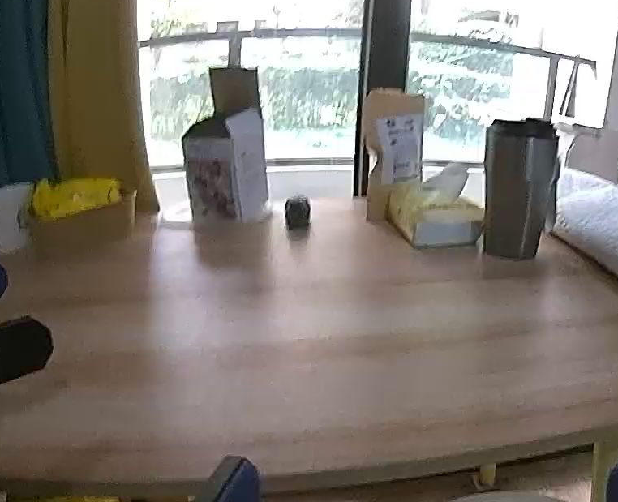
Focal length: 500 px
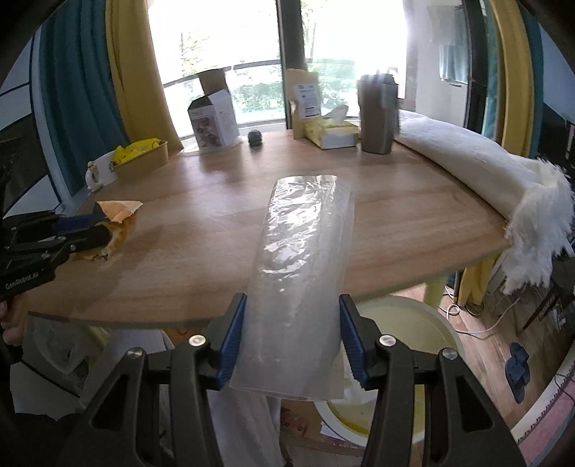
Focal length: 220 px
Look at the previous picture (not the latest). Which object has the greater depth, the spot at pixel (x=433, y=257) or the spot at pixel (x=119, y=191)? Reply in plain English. That's the spot at pixel (x=119, y=191).
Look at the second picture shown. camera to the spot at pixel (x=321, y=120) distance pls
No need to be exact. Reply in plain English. Maybe 0.45 metres.
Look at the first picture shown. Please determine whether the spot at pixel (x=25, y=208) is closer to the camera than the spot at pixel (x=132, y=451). no
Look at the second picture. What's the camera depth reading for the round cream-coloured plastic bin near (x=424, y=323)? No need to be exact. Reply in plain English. Roughly 0.29 metres.
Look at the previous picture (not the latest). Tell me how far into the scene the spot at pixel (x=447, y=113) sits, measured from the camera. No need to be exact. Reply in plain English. Looks like 2.35 metres.
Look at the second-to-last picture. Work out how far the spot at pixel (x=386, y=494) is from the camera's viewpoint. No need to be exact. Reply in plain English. Around 1.13 metres.
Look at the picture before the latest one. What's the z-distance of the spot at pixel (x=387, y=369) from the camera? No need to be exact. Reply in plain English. I'd say 0.37 metres.
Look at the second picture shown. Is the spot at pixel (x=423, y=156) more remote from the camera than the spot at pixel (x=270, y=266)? yes
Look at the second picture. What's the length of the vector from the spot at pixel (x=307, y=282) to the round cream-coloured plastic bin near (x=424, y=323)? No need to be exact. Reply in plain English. ~0.30 metres
